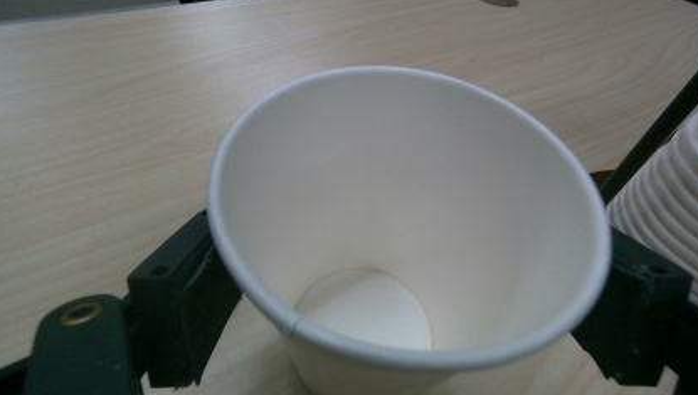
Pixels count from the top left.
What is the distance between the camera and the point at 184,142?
Roughly 0.201m.
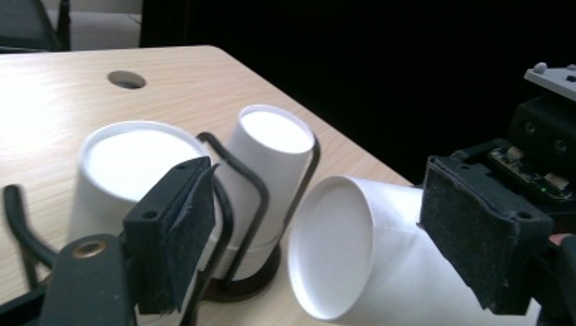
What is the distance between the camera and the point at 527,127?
Roughly 0.191m.
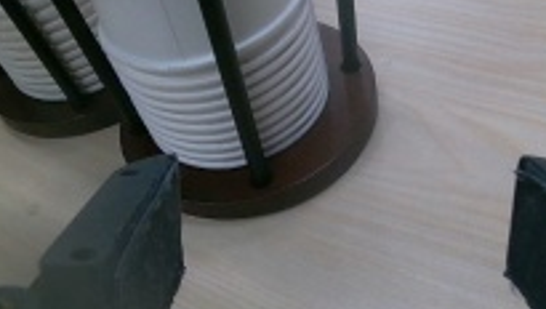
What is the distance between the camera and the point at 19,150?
Roughly 0.271m.
